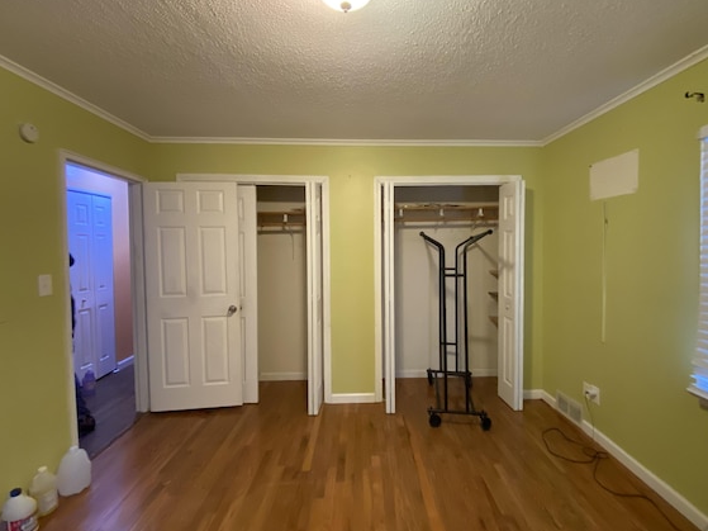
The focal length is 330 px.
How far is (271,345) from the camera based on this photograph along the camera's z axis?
3750mm

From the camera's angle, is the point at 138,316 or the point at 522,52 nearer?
the point at 522,52

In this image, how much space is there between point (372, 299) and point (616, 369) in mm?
1903

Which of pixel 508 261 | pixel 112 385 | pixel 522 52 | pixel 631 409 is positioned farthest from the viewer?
pixel 112 385

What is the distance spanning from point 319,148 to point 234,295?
1.55 meters

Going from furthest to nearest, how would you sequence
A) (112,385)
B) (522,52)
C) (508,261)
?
(112,385) → (508,261) → (522,52)

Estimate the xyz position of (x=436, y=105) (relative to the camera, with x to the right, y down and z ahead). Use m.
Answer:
(0.58, -1.11, 2.21)

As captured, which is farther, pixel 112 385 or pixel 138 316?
pixel 112 385

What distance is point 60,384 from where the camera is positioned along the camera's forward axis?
2155 mm

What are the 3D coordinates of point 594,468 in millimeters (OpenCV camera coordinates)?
(1582, 1323, 2096)

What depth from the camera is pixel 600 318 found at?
7.49 feet

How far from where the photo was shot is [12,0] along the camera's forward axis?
4.37 feet

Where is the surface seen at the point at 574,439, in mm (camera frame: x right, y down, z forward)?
(1666, 1302, 2413)

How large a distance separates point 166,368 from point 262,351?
3.13 feet

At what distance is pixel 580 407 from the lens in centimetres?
251

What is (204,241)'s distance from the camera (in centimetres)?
302

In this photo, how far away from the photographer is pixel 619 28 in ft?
4.47

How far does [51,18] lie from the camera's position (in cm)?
143

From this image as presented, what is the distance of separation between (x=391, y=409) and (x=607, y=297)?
1.92 m

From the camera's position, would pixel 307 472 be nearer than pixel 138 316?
Yes

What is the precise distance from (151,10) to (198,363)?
263 centimetres

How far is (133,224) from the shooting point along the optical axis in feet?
9.80

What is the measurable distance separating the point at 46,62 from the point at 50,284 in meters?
1.22
